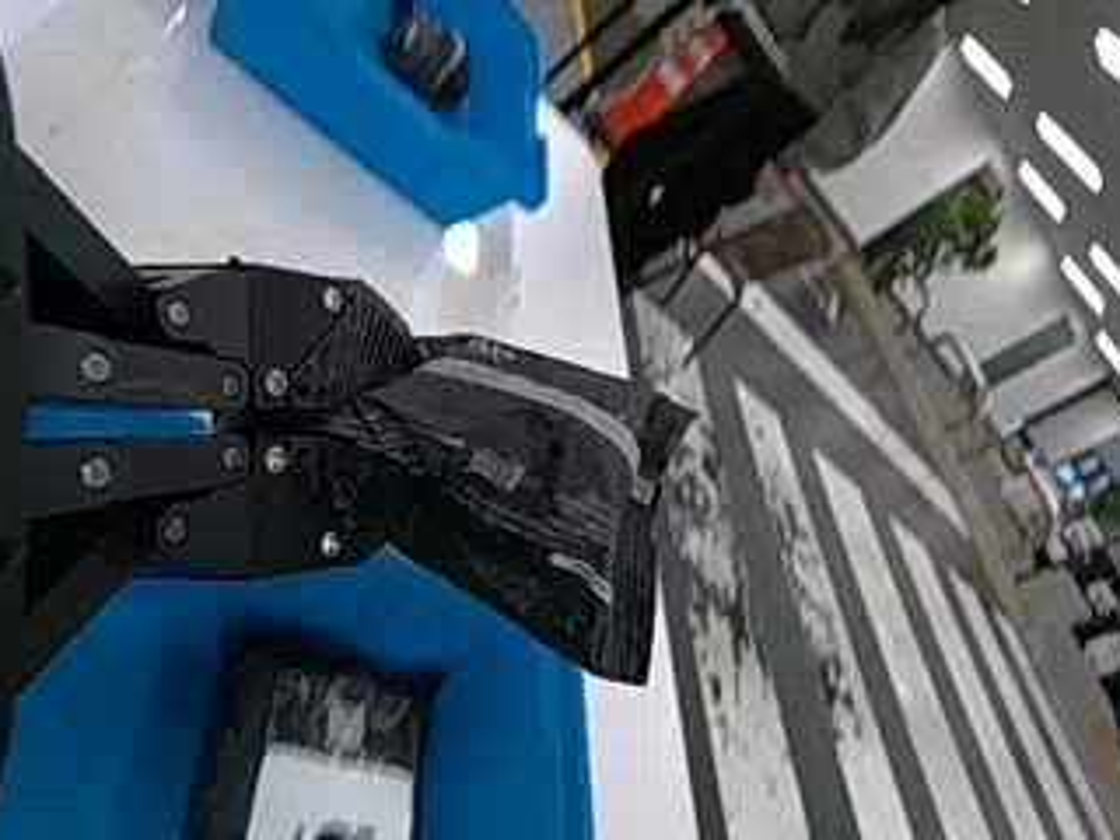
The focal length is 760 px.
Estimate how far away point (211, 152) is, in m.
0.406
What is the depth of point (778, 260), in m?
2.731
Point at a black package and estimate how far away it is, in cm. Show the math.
Location: (313, 778)
Endpoints: (217, 743), (418, 769)
Apparent span = sqrt((418 - 217)^2 + (769 - 743)^2) = 203 px
Actual span ≈ 7.1 cm
Distance from the camera = focal length * actual span / apparent span = 760 * 7.1 / 203 = 26.6 cm
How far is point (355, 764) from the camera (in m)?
0.265
